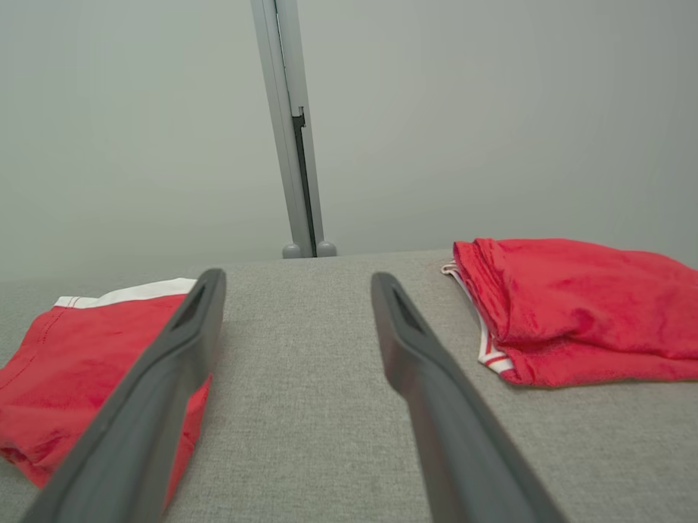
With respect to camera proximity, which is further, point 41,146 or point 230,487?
point 41,146

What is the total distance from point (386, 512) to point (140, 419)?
17.9cm

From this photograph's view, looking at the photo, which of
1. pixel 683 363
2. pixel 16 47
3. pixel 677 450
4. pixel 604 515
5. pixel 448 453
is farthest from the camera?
pixel 16 47

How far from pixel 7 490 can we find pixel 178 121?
60.2cm

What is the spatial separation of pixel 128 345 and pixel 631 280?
38.2cm

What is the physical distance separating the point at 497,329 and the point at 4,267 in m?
1.10

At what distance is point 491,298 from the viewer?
30.8 cm

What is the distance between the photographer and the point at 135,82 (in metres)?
0.61

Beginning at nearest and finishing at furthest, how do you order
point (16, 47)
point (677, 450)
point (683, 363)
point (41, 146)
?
1. point (677, 450)
2. point (683, 363)
3. point (16, 47)
4. point (41, 146)

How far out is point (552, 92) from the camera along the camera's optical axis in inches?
24.22

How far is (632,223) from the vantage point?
721 mm

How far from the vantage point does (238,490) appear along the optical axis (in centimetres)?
20.4

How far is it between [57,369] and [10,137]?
71.9 cm

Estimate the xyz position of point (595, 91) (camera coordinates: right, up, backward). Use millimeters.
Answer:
(381, 265, -612)

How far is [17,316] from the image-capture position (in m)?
0.38

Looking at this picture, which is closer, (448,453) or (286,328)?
(448,453)

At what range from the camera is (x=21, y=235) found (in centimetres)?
76.4

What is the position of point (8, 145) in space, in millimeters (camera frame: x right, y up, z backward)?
(-688, 237, -661)

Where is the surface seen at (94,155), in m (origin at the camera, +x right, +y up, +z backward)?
(-0.499, 0.210, -0.671)

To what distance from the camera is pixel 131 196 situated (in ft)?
2.34

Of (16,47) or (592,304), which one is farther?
(16,47)

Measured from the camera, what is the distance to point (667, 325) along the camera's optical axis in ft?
0.93

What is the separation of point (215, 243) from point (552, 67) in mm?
668
